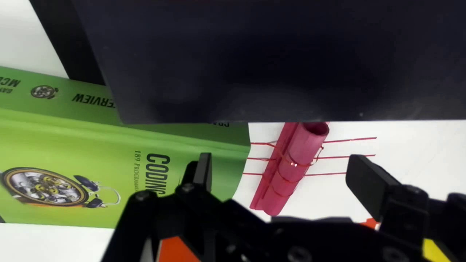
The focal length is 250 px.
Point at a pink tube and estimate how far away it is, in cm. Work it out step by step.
Pixel: (291, 171)
Edge pixels: (270, 157), (305, 173)
Span in pixels = √((305 - 270)² + (173 - 157)²) = 38 px
True span ≈ 4.1 cm
Depth = focal length · true span / span in pixels = 250 · 4.1 / 38 = 27.0 cm
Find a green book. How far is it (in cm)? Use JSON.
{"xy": [72, 145], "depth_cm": 18.2}
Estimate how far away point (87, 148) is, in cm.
18.4
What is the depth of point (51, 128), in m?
0.173
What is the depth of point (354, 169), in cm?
15.1
